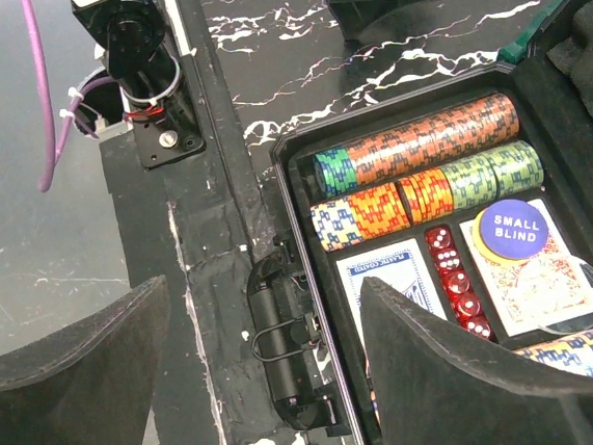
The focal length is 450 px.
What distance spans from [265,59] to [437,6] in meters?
0.18

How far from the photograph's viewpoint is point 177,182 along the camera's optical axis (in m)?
0.45

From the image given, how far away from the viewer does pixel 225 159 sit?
448 mm

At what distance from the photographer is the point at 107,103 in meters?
0.49

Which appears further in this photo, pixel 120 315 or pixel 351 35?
pixel 351 35

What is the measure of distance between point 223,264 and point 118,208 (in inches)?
5.06

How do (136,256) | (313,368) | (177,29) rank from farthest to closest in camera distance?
(177,29) > (136,256) > (313,368)

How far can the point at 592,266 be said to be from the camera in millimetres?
330

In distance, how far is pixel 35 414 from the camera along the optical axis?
62mm

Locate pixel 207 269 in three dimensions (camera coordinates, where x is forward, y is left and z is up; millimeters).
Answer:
(410, 83, -44)

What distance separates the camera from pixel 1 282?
438 millimetres

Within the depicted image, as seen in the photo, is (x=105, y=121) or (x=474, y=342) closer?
(x=474, y=342)

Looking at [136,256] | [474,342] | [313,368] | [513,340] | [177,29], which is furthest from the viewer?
[177,29]

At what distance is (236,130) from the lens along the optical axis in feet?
1.50

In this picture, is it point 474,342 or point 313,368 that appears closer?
point 474,342

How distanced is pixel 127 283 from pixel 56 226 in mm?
108

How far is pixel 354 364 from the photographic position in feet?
1.06

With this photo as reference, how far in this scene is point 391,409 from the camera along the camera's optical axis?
4.43 inches

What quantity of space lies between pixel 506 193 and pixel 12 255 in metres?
0.47

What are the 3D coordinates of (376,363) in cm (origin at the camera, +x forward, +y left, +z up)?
(12.8, -2.2, -4.0)

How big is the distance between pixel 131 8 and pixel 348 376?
1.092 ft

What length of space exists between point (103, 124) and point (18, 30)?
215mm

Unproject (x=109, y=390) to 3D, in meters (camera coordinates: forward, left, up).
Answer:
(0.091, 0.039, -0.035)
